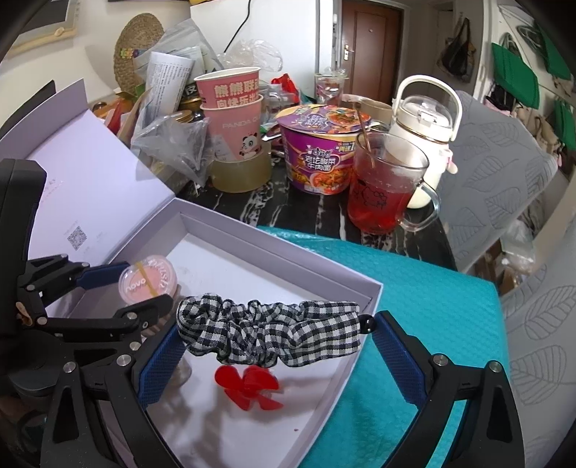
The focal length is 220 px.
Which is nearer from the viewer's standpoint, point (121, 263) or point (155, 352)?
point (155, 352)

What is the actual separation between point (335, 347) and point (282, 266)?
0.11m

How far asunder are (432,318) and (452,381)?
0.16m

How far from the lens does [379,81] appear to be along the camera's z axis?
8.789 feet

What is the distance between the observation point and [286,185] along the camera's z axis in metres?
0.34

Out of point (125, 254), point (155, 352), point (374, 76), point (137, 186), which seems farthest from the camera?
point (374, 76)

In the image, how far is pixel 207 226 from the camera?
217 millimetres

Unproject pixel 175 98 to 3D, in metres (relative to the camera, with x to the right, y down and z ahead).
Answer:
(-0.195, -0.242, 0.306)

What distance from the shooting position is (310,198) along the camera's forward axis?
31.9 centimetres

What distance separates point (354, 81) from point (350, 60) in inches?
14.11

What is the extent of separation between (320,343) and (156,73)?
0.45 metres

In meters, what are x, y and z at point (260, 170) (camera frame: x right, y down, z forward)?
(-0.041, -0.094, 0.325)

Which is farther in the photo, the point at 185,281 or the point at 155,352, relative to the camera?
the point at 185,281

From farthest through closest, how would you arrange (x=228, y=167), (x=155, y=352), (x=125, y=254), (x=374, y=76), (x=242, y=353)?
(x=374, y=76), (x=228, y=167), (x=125, y=254), (x=242, y=353), (x=155, y=352)

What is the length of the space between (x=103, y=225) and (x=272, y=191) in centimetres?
23.4

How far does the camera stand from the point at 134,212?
18.8cm

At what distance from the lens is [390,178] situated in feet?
0.66

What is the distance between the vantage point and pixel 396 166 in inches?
7.50

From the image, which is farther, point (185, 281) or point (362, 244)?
point (362, 244)

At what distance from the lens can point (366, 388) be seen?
145 mm

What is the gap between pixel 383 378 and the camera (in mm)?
148

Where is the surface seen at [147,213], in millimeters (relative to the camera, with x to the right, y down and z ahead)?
(-141, -22, 194)

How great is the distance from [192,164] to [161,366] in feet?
0.78
